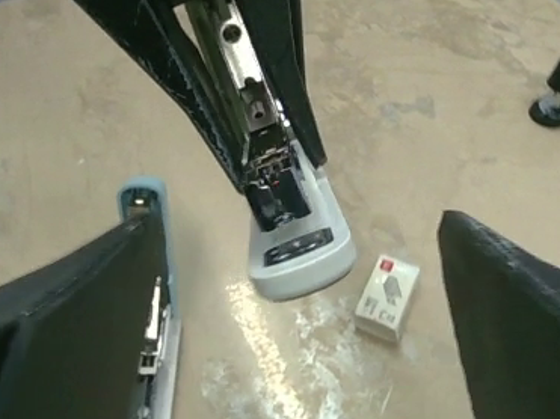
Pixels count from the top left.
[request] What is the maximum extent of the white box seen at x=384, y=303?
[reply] 5.6 centimetres
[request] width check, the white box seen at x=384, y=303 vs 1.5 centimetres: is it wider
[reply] yes
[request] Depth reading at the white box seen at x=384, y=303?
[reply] 40.7 centimetres
